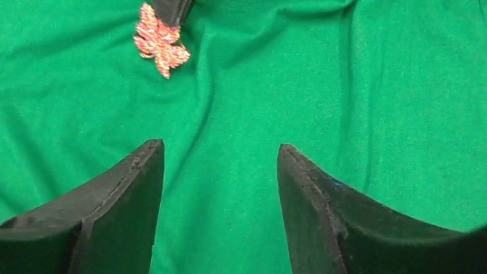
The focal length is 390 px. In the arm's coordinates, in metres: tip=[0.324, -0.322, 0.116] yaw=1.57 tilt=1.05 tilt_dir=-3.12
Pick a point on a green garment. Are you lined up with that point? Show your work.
Green garment: pixel (398, 32)
Spot straight below the gripper: (227, 159)
Error right in the picture: about 0.108 m
Error up in the picture: about 0.079 m
Picture right, in the arm's axes = (cos(yaw), sin(yaw)) = (cos(1.57), sin(1.57)) = (0.001, 1.000)
Picture up, in the arm's axes = (-sin(yaw), cos(yaw)) = (-1.000, 0.001)
Move = error right * picture right + error up * picture up = 0.108 * (0.001, 1.000) + 0.079 * (-1.000, 0.001) = (-0.079, 0.108) m
Target = tip + move = (0.324, -0.322) + (-0.079, 0.108) = (0.245, -0.214) m
Length of the move = sqrt((-0.079)^2 + 0.108^2) = 0.134 m
Lined up (within 0.02 m)? 0.134 >= 0.02, so no
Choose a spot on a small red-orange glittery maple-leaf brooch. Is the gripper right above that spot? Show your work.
Small red-orange glittery maple-leaf brooch: pixel (156, 37)
Spot straight below the gripper: (227, 159)
Error right in the picture: about -0.042 m
Error up in the picture: about 0.073 m
Picture right, in the arm's axes = (cos(yaw), sin(yaw)) = (cos(1.57), sin(1.57)) = (0.001, 1.000)
Picture up, in the arm's axes = (-sin(yaw), cos(yaw)) = (-1.000, 0.001)
Move = error right * picture right + error up * picture up = -0.042 * (0.001, 1.000) + 0.073 * (-1.000, 0.001) = (-0.073, -0.042) m
Target = tip + move = (0.324, -0.322) + (-0.073, -0.042) = (0.251, -0.364) m
Length of the move = sqrt((-0.073)^2 + (-0.042)^2) = 0.084 m
Lined up (within 0.02 m)? 0.084 >= 0.02, so no
